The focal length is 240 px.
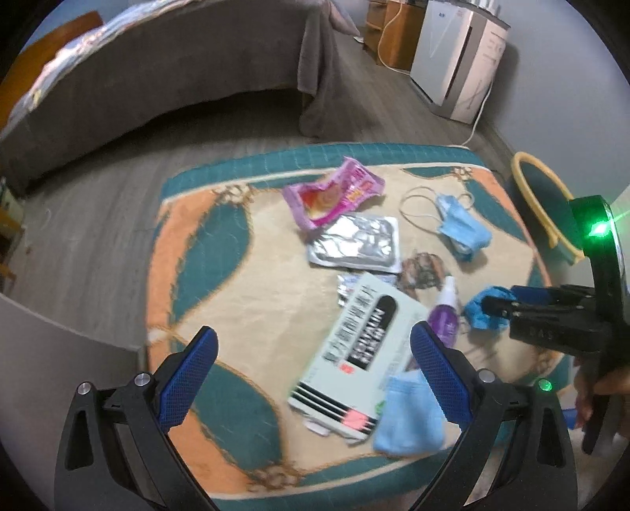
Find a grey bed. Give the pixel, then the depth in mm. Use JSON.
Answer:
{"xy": [158, 79], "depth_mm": 470}

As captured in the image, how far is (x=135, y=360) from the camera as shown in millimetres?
292

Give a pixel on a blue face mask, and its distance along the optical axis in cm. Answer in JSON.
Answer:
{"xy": [465, 224], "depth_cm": 23.9}

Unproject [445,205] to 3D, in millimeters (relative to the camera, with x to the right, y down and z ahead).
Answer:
(159, -66, 263)

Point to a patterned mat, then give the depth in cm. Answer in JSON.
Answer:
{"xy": [221, 252], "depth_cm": 23.9}

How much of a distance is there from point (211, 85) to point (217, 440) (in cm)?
80.9

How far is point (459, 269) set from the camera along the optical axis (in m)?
0.247

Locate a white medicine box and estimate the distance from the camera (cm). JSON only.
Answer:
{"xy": [354, 354], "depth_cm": 18.1}

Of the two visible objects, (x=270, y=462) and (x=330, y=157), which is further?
(x=330, y=157)

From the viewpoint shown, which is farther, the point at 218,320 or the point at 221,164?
the point at 221,164

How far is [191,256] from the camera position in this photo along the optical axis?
23.3 cm

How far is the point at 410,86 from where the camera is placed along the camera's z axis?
3.302 feet

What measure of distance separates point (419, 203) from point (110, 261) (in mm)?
706

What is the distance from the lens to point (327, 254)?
0.785 feet

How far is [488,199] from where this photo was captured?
29.3 cm

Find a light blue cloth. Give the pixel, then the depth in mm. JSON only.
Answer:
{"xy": [410, 417], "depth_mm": 138}

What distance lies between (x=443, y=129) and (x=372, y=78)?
0.512 metres

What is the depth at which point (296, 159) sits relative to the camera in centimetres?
29.1

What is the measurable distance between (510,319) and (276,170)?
296mm

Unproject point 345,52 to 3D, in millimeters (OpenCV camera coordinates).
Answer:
(212, -1494, 1259)

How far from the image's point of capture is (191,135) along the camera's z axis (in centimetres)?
69.2

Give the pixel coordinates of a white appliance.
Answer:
(461,59)

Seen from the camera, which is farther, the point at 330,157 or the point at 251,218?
the point at 330,157
